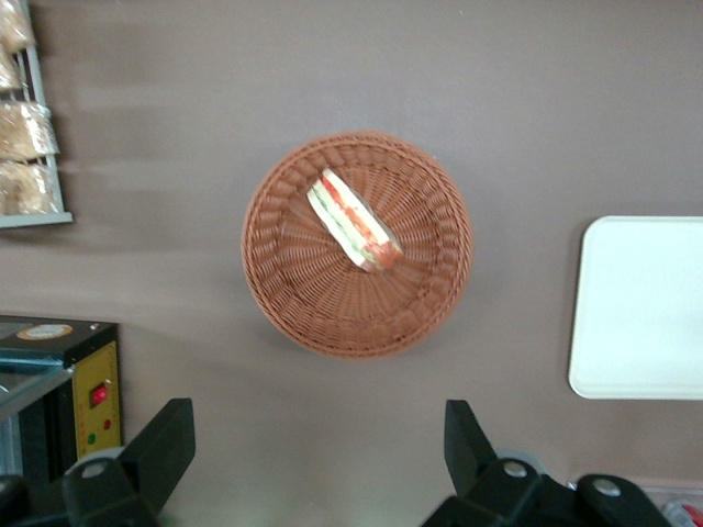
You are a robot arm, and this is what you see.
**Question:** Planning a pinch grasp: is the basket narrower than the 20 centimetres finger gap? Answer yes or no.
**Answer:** no

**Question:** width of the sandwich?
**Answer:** Best guess: 5.2 centimetres.

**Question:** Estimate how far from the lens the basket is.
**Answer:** 59.1 centimetres, roughly.

